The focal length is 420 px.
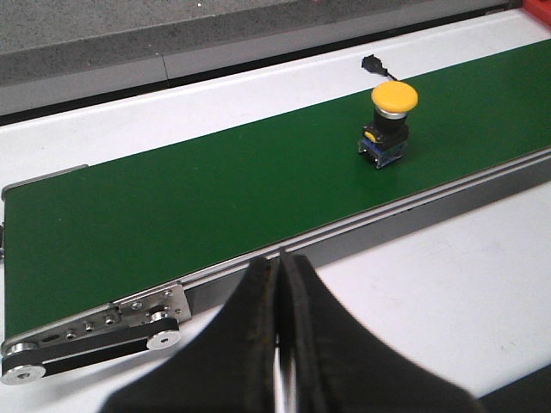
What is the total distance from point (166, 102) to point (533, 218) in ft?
1.514

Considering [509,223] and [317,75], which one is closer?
[509,223]

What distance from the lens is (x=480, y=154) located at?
0.411m

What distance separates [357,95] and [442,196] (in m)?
0.148

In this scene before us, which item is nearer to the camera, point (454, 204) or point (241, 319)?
point (241, 319)

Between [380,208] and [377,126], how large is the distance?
0.073 metres

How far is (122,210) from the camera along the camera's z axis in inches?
14.78

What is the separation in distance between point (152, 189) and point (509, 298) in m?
0.342

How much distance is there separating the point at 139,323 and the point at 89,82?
0.347 m

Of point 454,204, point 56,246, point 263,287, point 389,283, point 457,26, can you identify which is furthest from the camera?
point 457,26

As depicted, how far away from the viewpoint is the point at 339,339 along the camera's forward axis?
0.076 meters

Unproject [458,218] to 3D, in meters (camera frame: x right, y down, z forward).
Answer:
(0.192, 0.032, 0.448)

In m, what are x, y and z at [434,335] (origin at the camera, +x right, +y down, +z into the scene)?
(0.138, 0.129, 0.370)

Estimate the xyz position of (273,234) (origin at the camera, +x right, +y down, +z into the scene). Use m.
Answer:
(-0.002, 0.040, 0.357)

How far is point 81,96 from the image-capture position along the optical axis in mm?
564

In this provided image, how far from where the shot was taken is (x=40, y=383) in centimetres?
34.8

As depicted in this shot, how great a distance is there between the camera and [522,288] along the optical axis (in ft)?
1.300

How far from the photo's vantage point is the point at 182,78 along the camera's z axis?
0.599 metres

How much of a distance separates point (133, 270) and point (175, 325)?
55 mm

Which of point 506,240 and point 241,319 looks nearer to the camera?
point 241,319

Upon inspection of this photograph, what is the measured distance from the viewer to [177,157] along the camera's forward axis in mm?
415

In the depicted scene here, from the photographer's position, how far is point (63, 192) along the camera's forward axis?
38.9 centimetres

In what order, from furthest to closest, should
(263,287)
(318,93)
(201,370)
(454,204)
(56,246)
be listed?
(318,93)
(454,204)
(56,246)
(263,287)
(201,370)
